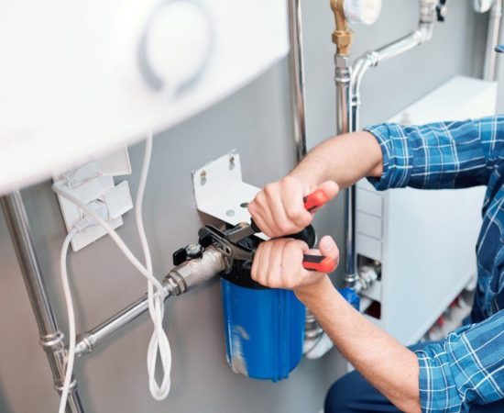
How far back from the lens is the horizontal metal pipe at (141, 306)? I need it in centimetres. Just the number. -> 151
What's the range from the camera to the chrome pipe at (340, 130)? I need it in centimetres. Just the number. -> 182
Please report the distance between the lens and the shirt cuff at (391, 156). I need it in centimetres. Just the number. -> 175
